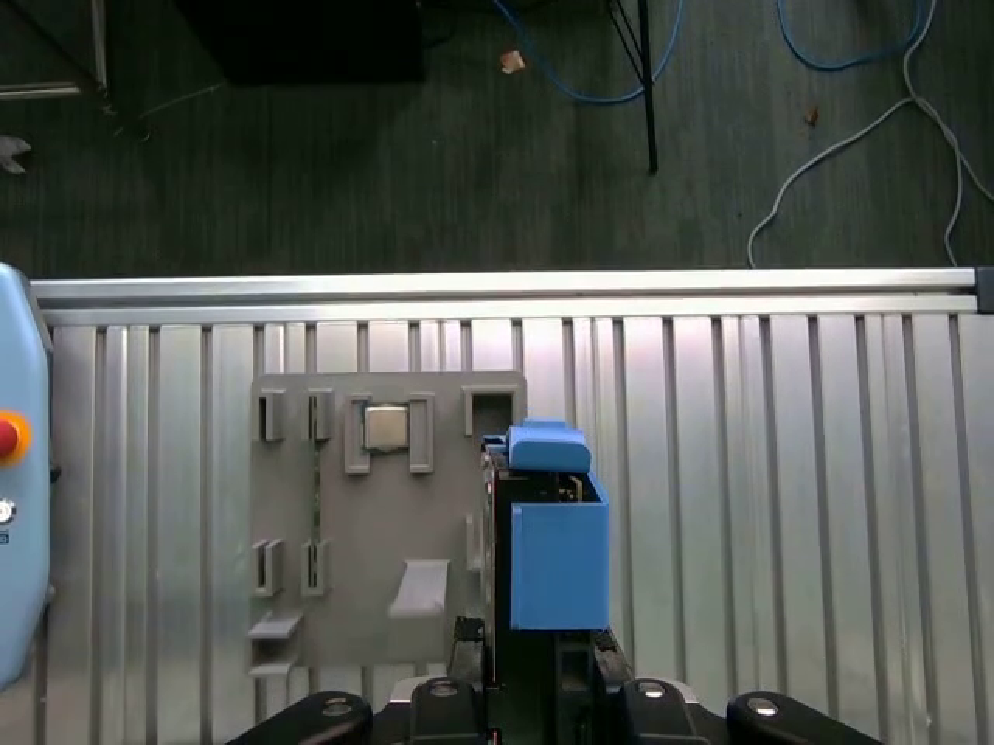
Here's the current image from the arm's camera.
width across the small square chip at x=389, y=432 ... 3.1 cm
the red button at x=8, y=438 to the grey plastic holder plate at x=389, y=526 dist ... 26.1 cm
